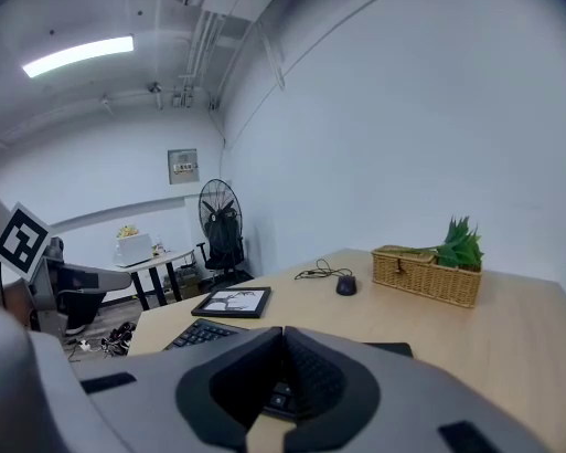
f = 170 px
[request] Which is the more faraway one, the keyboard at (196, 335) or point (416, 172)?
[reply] point (416, 172)
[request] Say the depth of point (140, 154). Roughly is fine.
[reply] 193 cm
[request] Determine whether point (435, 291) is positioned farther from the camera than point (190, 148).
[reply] no
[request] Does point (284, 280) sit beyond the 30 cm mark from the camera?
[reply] yes
